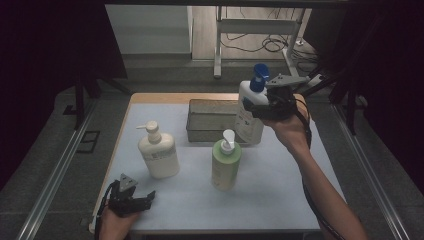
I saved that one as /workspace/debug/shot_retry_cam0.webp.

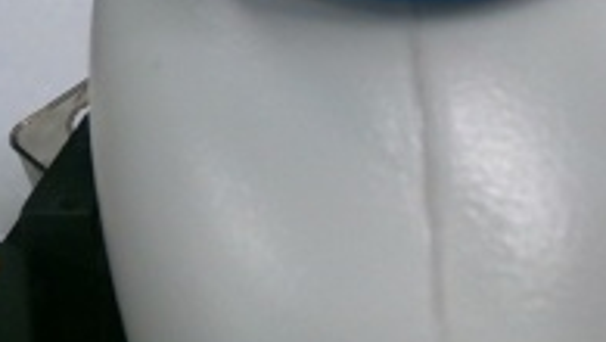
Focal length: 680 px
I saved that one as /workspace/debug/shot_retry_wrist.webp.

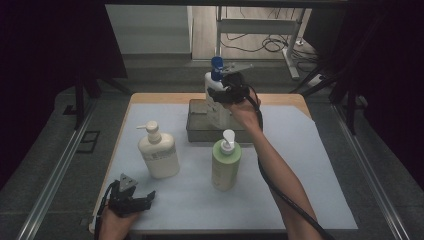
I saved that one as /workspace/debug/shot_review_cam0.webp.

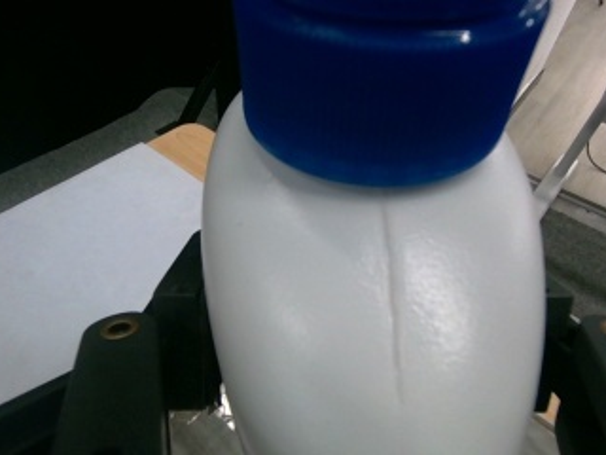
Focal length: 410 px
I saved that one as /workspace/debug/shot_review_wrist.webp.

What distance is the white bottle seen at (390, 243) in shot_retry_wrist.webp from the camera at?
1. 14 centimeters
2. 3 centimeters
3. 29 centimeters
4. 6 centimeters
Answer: 4.
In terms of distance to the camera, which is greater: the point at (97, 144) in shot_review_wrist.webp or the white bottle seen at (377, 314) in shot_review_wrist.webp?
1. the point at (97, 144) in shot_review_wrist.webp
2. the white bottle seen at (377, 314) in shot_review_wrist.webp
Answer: 1.
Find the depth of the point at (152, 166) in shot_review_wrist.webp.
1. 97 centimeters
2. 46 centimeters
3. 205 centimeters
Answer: 2.
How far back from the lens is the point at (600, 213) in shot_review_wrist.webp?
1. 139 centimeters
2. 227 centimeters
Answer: 1.
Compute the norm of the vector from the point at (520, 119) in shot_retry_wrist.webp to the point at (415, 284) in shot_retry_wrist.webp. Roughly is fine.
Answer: 2 centimeters
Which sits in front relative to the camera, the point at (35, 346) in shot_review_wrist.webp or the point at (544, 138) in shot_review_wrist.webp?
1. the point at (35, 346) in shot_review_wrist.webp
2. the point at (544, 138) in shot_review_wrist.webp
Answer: 1.
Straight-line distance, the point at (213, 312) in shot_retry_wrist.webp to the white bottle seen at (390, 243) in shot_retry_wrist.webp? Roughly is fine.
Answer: 2 centimeters
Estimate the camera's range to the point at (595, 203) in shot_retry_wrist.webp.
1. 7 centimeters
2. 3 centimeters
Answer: 1.
